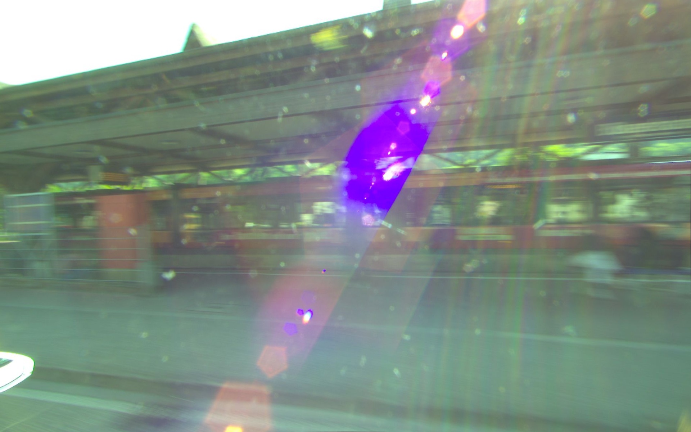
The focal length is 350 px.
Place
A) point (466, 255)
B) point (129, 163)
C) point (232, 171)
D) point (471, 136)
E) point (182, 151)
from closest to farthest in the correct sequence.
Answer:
point (471, 136) → point (182, 151) → point (129, 163) → point (466, 255) → point (232, 171)

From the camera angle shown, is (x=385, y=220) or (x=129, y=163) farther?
(x=385, y=220)

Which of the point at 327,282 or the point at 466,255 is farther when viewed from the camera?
the point at 466,255

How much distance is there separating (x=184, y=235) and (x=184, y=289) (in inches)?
456

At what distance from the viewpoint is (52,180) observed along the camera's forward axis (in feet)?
35.7

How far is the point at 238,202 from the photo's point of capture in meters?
16.9

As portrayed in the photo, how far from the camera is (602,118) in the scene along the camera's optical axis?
228 inches

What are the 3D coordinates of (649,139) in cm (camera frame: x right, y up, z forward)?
(481, 127, 561)

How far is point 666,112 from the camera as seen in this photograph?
6.39 meters

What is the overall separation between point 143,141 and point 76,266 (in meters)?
3.13

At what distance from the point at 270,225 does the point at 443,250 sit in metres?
7.93

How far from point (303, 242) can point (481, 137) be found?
32.8 feet

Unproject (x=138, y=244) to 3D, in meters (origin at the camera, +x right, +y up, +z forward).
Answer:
(-4.39, -0.45, 7.45)

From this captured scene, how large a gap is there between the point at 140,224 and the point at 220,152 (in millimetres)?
2678

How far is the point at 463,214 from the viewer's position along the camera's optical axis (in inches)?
642

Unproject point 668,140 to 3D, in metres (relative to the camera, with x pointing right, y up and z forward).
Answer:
(5.08, 1.24, 5.56)

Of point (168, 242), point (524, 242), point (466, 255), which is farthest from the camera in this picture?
point (168, 242)

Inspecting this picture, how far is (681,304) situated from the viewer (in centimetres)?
551

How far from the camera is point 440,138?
8.00 metres

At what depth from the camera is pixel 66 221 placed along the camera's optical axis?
913 inches

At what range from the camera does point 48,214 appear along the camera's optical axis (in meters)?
7.48

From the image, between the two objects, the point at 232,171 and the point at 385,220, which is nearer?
the point at 385,220

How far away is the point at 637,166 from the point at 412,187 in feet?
25.7
